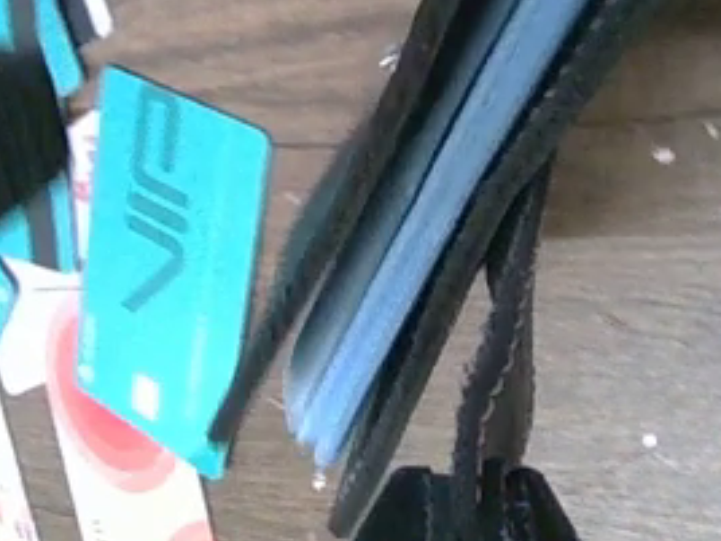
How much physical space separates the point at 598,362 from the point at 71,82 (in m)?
0.146

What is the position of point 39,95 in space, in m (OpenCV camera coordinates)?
(-0.032, -0.018, 0.107)

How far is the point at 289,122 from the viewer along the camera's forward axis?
21.5 centimetres

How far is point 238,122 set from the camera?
0.223m

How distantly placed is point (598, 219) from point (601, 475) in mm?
47

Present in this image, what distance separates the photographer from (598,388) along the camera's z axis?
7.22 inches

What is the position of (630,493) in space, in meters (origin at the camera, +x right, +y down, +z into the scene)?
(0.047, 0.039, 0.185)

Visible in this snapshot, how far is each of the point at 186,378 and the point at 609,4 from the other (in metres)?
0.176

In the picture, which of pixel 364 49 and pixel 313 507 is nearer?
pixel 364 49

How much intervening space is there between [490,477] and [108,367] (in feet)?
0.642

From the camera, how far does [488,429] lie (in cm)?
9.2

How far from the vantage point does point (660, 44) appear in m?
0.159

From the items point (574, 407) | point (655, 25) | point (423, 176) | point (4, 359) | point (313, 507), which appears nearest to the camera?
point (423, 176)

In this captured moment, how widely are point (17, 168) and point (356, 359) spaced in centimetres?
4.5

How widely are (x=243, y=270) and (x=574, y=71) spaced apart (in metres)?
0.142

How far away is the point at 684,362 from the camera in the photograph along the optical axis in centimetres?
17.1

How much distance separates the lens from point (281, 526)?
247mm

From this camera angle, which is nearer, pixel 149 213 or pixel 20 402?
pixel 149 213

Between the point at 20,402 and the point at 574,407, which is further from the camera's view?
the point at 20,402

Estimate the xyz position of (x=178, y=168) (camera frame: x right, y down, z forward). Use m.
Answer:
(-0.040, -0.023, 0.238)

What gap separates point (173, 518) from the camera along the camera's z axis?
0.271 metres

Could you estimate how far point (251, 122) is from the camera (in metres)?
0.222

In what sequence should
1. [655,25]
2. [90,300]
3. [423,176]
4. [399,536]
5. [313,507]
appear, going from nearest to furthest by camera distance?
[399,536] → [423,176] → [655,25] → [313,507] → [90,300]
